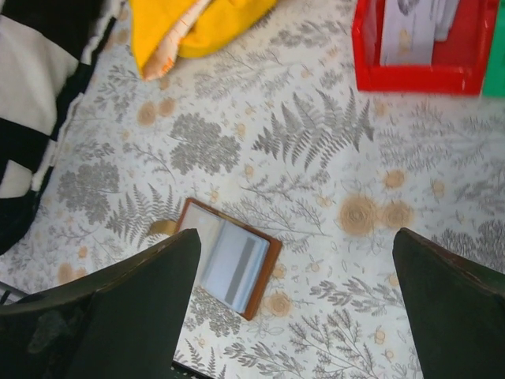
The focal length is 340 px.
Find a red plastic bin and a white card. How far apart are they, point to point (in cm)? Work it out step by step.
Red plastic bin: at (452, 76), depth ≈ 31.5 cm
White card: at (410, 16), depth ≈ 36.1 cm
Offset across the image ≈ 8.4 cm
Depth offset = 36.1 − 31.5 = 4.6 cm
Total distance = √(offset across the image² + depth offset²) = √(8.4² + 4.6²) = 9.6 cm
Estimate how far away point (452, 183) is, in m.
0.344
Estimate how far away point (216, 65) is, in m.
0.483
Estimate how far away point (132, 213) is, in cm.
51.7
